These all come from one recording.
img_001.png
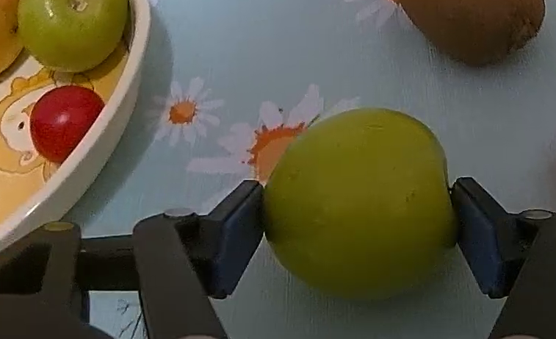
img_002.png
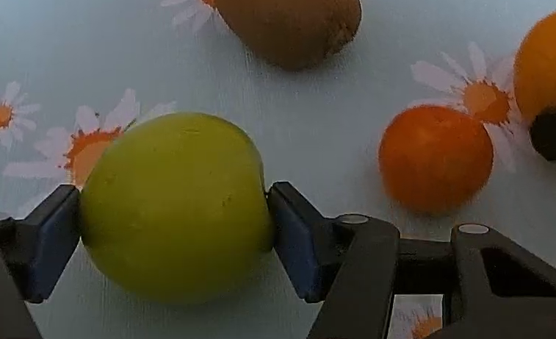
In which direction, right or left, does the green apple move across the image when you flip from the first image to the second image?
Left.
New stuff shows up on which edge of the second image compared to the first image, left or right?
Right.
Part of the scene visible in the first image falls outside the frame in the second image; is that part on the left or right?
Left.
